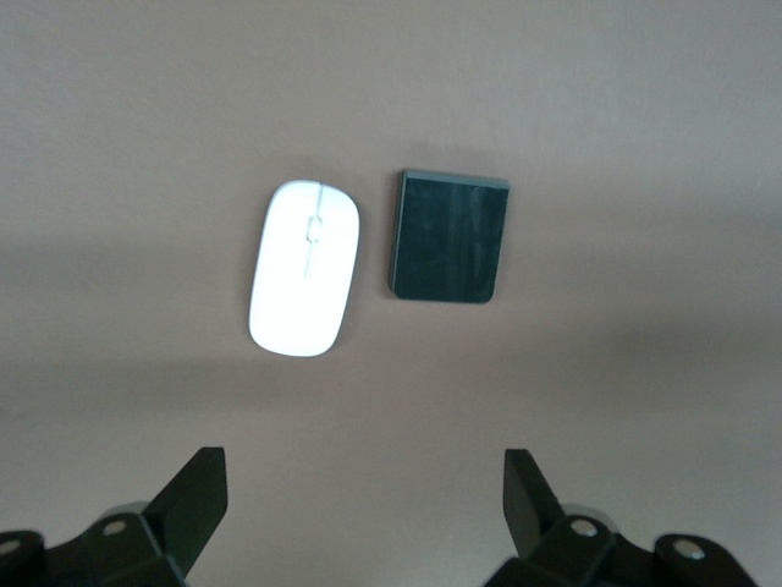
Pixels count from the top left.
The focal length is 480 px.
Centering the tool tip on the white mouse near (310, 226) calls for a sideways translation of 40mm to the left.
Moving straight along its axis, the tool tip reaches the level of the white mouse after 127mm.
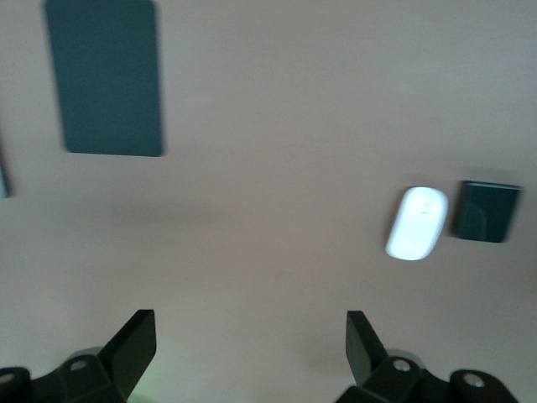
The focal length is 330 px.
Centering the tool tip on the white mouse calls for a sideways translation of 215mm to the right.
Moving straight along its axis, the tool tip reaches the level of the white mouse after 289mm.
